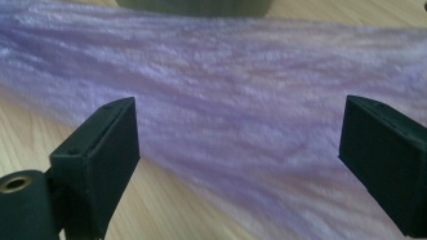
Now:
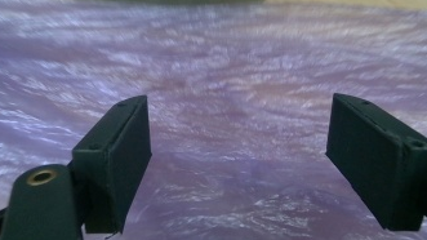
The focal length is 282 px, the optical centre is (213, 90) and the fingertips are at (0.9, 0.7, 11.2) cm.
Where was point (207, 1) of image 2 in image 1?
[219, 15]
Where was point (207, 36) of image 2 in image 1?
[218, 37]
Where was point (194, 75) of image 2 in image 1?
[209, 63]
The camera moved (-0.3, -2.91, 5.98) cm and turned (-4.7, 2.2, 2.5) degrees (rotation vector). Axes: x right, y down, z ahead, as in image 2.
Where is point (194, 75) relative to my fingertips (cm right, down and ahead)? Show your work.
Same point in image 1: (209, 63)
Lens distortion: small
Corrected for the turn = (209, 63) rotated by (4.7, -2.2, -2.5) degrees = (196, 40)
Disparity in y = 40 - 75 = -35 px
Pixels from centre = 40 - 90 = -50 px
Depth = (focal length * move down - pixels from centre * move ahead) / disparity = (282 * (-2.91) - (-50) * 5.98) / (-35) = (-820.62 - (-299)) / (-35) = -521.62 / (-35) = 14.9 cm
Right of the camera = (x - centre x) * depth / focal length = (194 - 213) * 14.9 / 282 = -1.0 cm
Down from the camera = (y - centre y) * depth / focal length = (75 - 90) * 14.9 / 282 = -0.8 cm
Offset = (right, down, depth) - fingertips = (-1.0, -0.8, 14.9) - (0.9, 0.7, 11.2) = (-1.9, -1.5, 3.7) cm
Between the fingers? no
